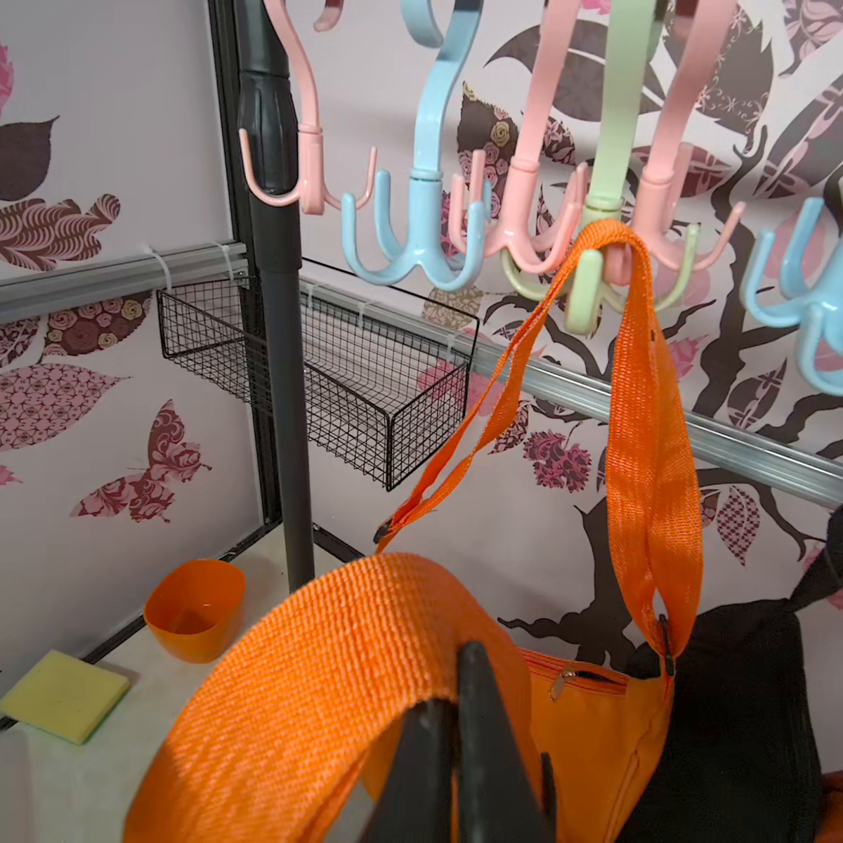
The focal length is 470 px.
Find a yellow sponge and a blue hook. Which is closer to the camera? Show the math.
Yellow sponge: pixel (67, 692), depth ≈ 56.1 cm
Blue hook: pixel (466, 270), depth ≈ 21.5 cm
Comparison: 21.5 < 56.1
Closer: blue hook
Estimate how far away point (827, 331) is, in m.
0.162
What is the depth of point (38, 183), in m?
0.459
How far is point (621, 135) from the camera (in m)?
0.175
